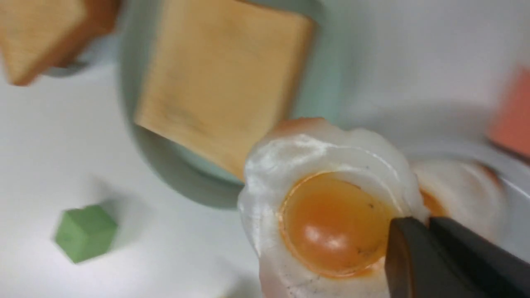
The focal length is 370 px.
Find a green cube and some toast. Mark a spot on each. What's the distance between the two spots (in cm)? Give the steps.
Green cube: pixel (87, 229), depth ≈ 32.6 cm
Toast: pixel (227, 63), depth ≈ 24.8 cm
Offset in the image plane ≈ 18.0 cm
Depth offset = 32.6 − 24.8 = 7.8 cm
Straight-line distance = √(offset in the image plane² + depth offset²) = √(18.0² + 7.8²) = 19.6 cm
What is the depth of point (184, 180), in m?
0.302
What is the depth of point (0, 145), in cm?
43.7
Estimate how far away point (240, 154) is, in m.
0.263
